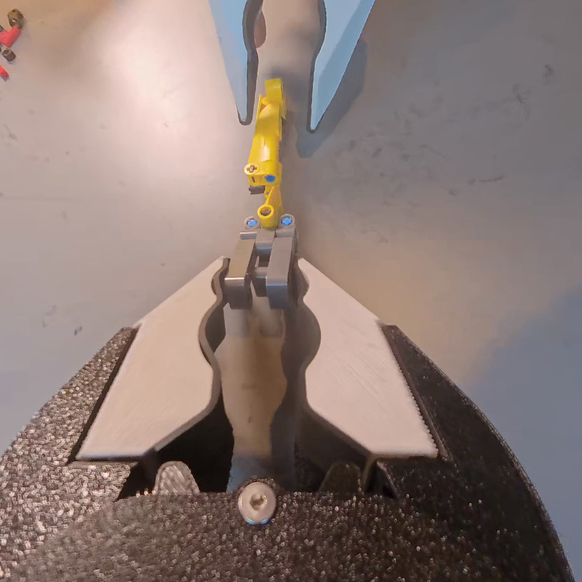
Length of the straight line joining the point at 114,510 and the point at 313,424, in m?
About 0.040 m.

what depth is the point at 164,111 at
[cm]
About 19.7 cm.

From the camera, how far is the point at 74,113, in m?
About 0.203 m.

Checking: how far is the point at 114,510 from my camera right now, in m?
About 0.049 m.

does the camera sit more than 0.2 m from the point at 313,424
Nope.

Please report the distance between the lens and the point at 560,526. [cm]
About 12.3 cm.

